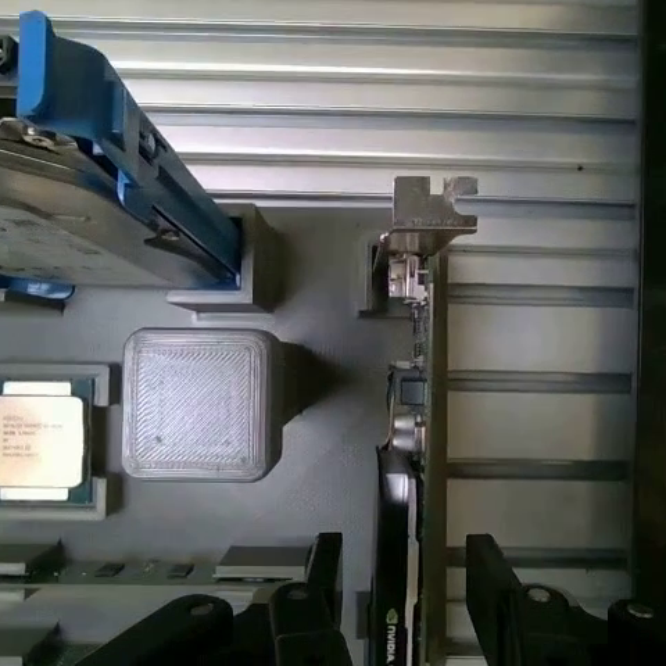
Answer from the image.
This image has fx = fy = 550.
[request] What's the grasp width for the grey ribbed block? Use inches. Leave out the unit.
[reply] 1.2
[request] Determine whether the grey ribbed block or the square silver chip is closer to the camera.
[reply] grey ribbed block
[request] Depth estimate for the grey tray, please. Use inches. Leave out the unit.
[reply] 9.4
